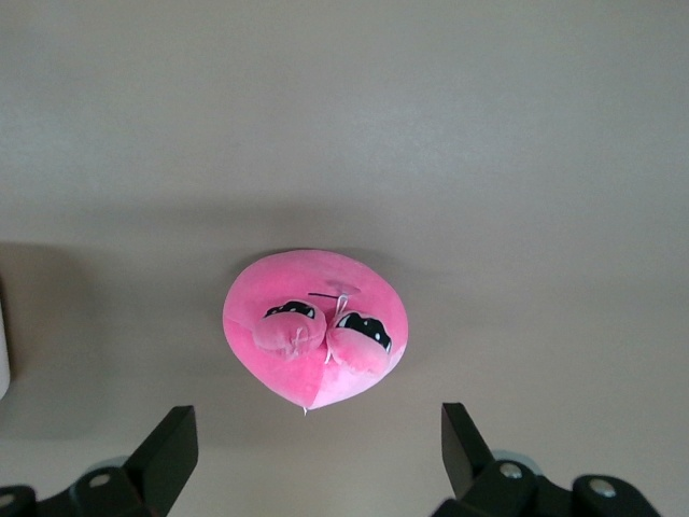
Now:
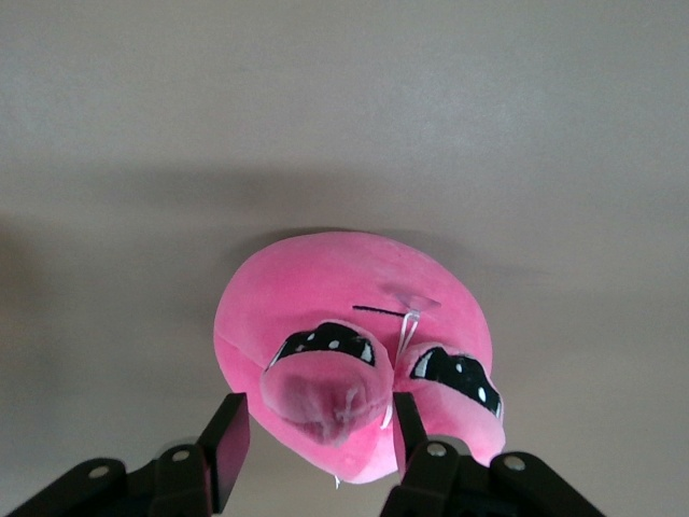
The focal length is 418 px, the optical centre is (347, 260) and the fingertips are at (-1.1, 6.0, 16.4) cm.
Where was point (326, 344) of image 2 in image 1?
[288, 309]
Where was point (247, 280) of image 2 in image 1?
[243, 282]
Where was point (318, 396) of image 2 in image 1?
[282, 333]
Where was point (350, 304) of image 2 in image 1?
[306, 292]
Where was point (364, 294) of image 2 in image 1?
[315, 286]
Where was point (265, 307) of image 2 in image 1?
[255, 296]
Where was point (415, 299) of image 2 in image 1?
[344, 288]
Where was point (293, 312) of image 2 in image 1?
[272, 298]
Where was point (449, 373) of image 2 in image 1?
[358, 325]
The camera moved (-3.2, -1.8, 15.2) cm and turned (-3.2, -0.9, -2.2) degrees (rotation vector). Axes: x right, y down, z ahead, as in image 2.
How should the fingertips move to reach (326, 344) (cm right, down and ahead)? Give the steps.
Same point in image 1: (288, 309)
Lens distortion: small
With the camera's turn undone = (288, 309) rotated by (3.2, 0.9, 2.2) degrees = (294, 283)
Parallax in y = 283 - 344 = -61 px
Pixels from centre = 283 - 260 = 23 px
Depth = (focal length * move down - pixels from centre * move ahead) / parallax = (418 * (-1.8) - 23 * 15.2) / (-61) = (-752.4 - 349.6) / (-61) = -1102 / (-61) = 18.1 cm
Right of the camera = (x - centre x) * depth / focal length = (326 - 347) * 18.1 / 418 = -0.9 cm
Down from the camera = (y - centre y) * depth / focal length = (344 - 260) * 18.1 / 418 = 3.6 cm
From the fingertips = (right, down, depth) - fingertips = (-0.9, 3.6, 18.1) - (-1.1, 6.0, 16.4) = (0.2, -2.4, 1.7) cm
If I closed now, would that point be between the fingertips? no
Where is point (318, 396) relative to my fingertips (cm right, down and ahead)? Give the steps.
Same point in image 1: (282, 333)
Lens distortion: small
With the camera's turn undone = (282, 333) rotated by (3.2, 0.9, 2.2) degrees = (287, 307)
Parallax in y = 307 - 396 = -89 px
Pixels from centre = 307 - 260 = 47 px
Depth = (focal length * move down - pixels from centre * move ahead) / parallax = (418 * (-1.8) - 47 * 15.2) / (-89) = (-752.4 - 714.4) / (-89) = -1466.8 / (-89) = 16.5 cm
Right of the camera = (x - centre x) * depth / focal length = (318 - 347) * 16.5 / 418 = -1.1 cm
Down from the camera = (y - centre y) * depth / focal length = (396 - 260) * 16.5 / 418 = 5.4 cm
From the fingertips = (right, down, depth) - fingertips = (-1.1, 5.4, 16.5) - (-1.1, 6.0, 16.4) = (0.0, -0.6, 0.1) cm
If I closed now, would that point be between the fingertips? yes
